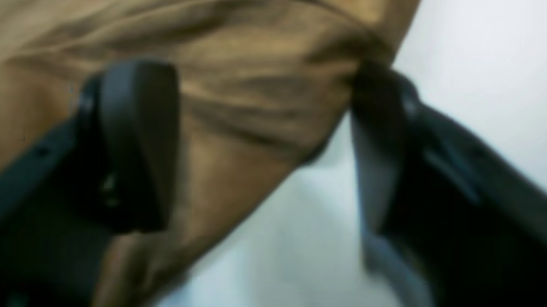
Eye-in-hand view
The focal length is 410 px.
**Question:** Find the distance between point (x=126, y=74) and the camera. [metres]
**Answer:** Approx. 0.083 m

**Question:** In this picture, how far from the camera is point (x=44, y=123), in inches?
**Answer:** Approx. 5.6 in

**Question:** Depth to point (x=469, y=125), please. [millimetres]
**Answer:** Approx. 120 mm

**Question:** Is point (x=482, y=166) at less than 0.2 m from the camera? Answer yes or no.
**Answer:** Yes

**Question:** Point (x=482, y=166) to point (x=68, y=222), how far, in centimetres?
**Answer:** Approx. 7.7 cm

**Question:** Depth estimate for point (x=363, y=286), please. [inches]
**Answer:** Approx. 4.8 in

